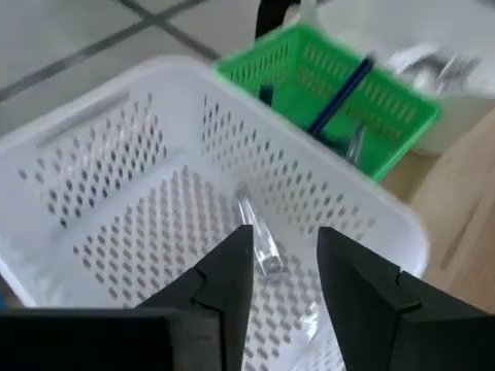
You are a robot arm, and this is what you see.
L/R of the white perforated basket @ <109, 196> w.r.t. gripper	left
the small silvery tube @ <261, 242> distance (gripper tips) (cm)	13.1
the white perforated basket @ <109, 196> depth along approach from the fingertips (cm)	12.8
